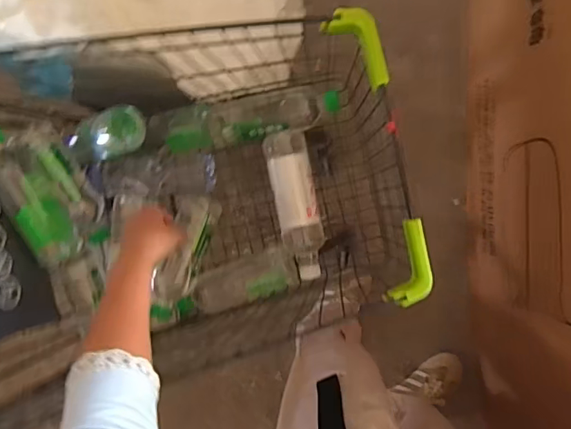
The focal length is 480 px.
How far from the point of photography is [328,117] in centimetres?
73.0

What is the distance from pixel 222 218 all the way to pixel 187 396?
0.467 meters

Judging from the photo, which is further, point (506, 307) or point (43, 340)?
point (506, 307)

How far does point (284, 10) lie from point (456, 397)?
97.0 cm

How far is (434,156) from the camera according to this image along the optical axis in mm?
1194

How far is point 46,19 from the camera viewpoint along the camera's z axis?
59.7cm

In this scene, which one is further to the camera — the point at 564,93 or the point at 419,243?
the point at 564,93

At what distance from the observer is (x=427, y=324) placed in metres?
1.198

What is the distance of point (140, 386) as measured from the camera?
390mm

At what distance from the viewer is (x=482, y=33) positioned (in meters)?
1.003

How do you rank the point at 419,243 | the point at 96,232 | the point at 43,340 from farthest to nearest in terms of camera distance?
the point at 96,232 → the point at 43,340 → the point at 419,243

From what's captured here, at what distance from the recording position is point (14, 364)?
66.2 centimetres

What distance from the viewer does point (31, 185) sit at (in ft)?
2.278

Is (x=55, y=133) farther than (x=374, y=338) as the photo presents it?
No

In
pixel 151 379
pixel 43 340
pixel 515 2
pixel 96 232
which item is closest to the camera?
pixel 151 379

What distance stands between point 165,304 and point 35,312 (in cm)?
18.3

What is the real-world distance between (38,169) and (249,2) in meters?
0.389

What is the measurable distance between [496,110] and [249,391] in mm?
885

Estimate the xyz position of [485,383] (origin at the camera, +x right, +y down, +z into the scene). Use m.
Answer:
(0.459, 0.387, 1.106)

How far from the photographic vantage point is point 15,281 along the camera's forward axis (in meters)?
0.677

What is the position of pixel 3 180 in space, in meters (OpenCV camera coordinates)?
(-0.388, -0.046, 0.664)

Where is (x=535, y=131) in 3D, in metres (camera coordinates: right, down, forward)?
(0.413, -0.136, 0.804)

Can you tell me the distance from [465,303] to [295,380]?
0.598 metres
